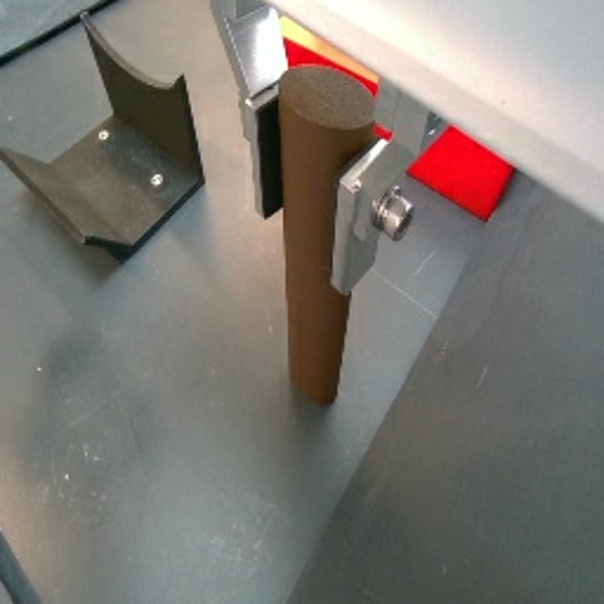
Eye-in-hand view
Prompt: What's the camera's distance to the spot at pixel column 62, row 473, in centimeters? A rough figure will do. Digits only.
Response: 21

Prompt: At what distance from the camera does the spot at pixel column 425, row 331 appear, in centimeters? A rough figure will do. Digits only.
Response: 25

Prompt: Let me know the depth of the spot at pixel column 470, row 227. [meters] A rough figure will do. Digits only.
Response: 0.29

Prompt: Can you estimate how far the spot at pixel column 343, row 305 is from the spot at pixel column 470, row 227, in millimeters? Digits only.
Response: 177

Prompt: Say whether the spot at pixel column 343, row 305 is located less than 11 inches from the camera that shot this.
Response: Yep

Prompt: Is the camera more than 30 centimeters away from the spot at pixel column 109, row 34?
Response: Yep

